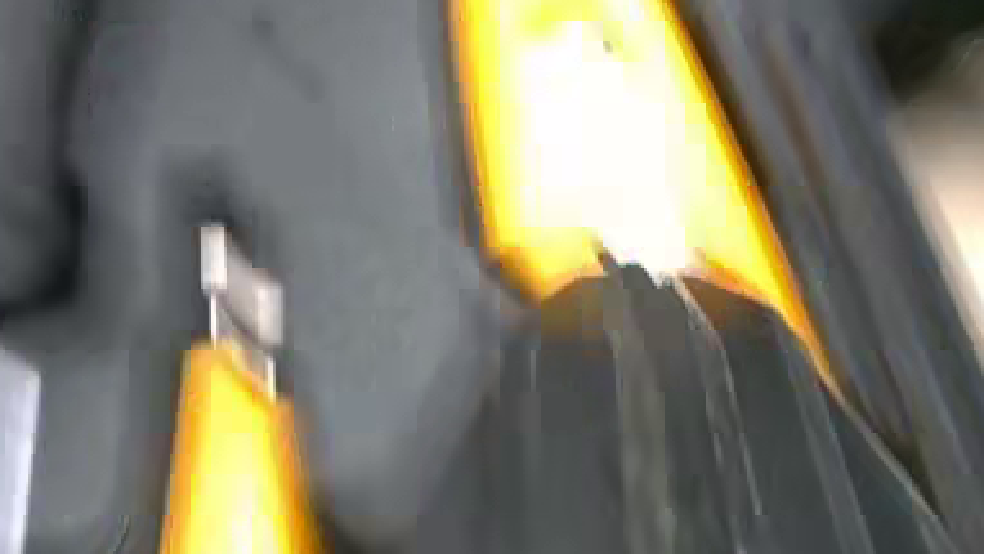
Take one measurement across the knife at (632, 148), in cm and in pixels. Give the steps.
Physical size ≈ 2.8 cm
Edges: (480, 216), (721, 110)
Size in pixels = √((721 − 480)² + (216 − 110)²) = 263 px
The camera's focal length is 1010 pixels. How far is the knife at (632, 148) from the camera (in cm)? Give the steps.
Depth = focal length × physical size ÷ size in pixels = 1010 × 2.8 ÷ 263 = 10.8 cm
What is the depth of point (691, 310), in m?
0.068
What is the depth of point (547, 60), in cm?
10.4
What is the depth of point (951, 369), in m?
0.087
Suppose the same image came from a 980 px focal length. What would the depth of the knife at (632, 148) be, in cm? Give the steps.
Depth = focal length × physical size ÷ size in pixels = 980 × 2.8 ÷ 263 = 10.4 cm
